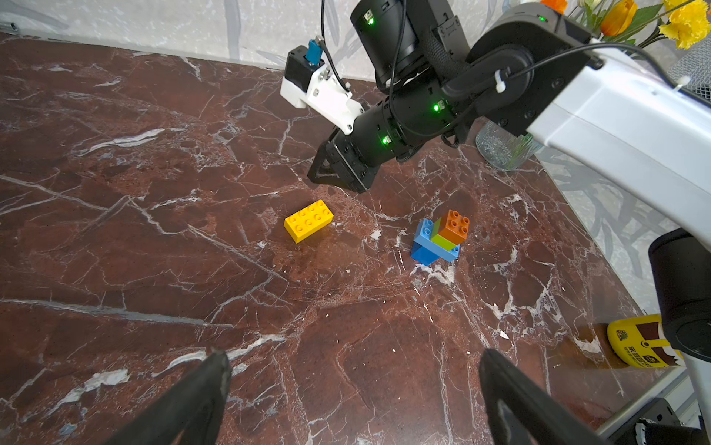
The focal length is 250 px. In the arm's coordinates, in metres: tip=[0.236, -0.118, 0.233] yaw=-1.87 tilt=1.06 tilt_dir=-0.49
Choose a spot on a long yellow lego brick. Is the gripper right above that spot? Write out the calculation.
Long yellow lego brick: at (309, 225)
Going straight down, the gripper lands at: (288, 378)
Gap right in the image ≈ 0.002 m
Gap up in the image ≈ 0.173 m
Image right, in the arm's axes = (cos(yaw), sin(yaw)) = (cos(-1.87), sin(-1.87)) = (-0.295, -0.956)
Image up, in the arm's axes = (-sin(yaw), cos(yaw)) = (0.956, -0.295)
Move = gap right × image right + gap up × image up = 0.002 × (-0.295, -0.956) + 0.173 × (0.956, -0.295) = (0.165, -0.053) m
New position = tip + move = (0.236, -0.118) + (0.165, -0.053) = (0.401, -0.171) m
Length of the move = √(0.165² + (-0.053)²) = 0.173 m
Lined up (within 0.02 m)? 0.173 ≥ 0.02, so no
